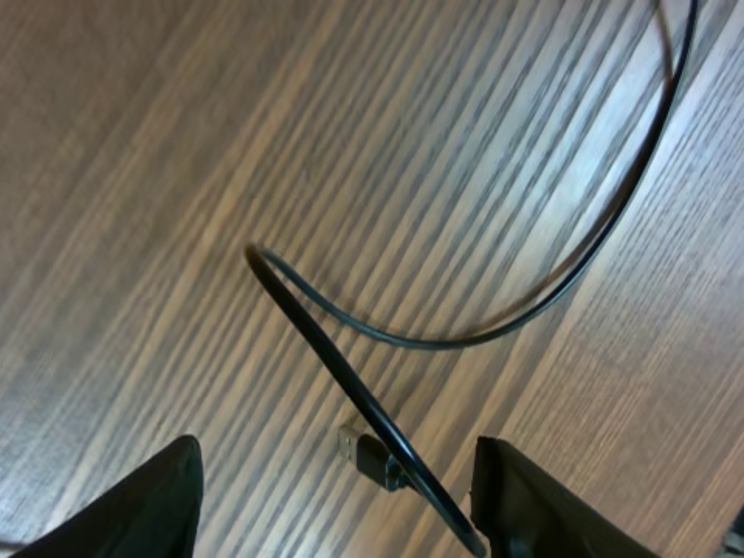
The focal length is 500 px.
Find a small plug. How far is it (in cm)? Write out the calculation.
Position in the image: (366, 451)
Edges: (341, 427), (401, 488)
Size in pixels = √((401 − 341)² + (488 − 427)²) = 86 px
Physical size ≈ 3.1 cm
Depth = focal length × physical size / size in pixels = 500 × 3.1 / 86 = 18.0 cm
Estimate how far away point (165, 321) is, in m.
0.174
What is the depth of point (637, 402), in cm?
22.1
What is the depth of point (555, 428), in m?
0.214
